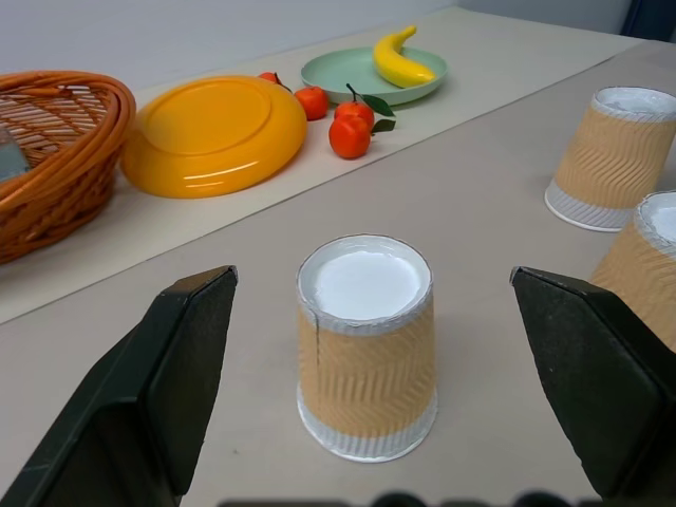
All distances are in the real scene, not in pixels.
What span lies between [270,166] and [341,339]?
25.7 centimetres

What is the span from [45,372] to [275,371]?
0.457ft

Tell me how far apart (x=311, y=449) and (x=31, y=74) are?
446 millimetres

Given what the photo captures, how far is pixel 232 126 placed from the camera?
0.393 metres

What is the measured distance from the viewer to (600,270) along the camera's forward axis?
0.675 feet

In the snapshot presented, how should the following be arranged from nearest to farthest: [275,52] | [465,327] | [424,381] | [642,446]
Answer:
[642,446], [424,381], [465,327], [275,52]

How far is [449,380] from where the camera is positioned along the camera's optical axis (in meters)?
0.215

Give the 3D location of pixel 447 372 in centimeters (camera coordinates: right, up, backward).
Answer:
(5.9, -6.1, -21.8)

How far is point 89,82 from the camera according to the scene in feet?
1.272

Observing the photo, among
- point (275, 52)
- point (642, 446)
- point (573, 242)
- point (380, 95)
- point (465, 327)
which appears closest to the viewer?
point (642, 446)

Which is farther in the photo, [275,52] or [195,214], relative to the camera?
[275,52]

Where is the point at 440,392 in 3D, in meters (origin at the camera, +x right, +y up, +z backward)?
(0.053, -0.069, -0.210)

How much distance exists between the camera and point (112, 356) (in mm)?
65

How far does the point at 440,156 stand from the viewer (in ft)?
1.301

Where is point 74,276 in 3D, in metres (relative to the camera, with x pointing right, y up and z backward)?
(-0.193, -0.015, -0.305)

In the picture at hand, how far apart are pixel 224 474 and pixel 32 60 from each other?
0.572 m

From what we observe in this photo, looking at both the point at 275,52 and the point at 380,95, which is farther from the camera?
the point at 275,52

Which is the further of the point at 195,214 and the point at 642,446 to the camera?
the point at 195,214

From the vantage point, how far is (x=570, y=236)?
0.972 feet

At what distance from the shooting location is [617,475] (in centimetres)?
6.7

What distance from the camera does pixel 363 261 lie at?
0.560ft

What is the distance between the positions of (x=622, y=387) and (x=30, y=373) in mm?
293

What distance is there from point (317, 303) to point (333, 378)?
3.3 cm
